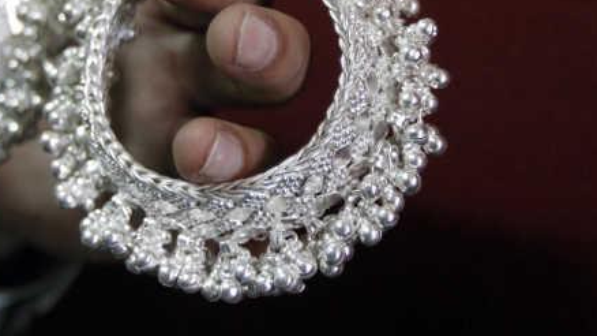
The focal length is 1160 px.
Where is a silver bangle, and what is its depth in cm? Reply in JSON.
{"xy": [288, 190], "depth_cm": 23.5}
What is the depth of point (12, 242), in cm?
38.0
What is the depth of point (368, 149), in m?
0.235
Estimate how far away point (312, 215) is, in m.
0.236
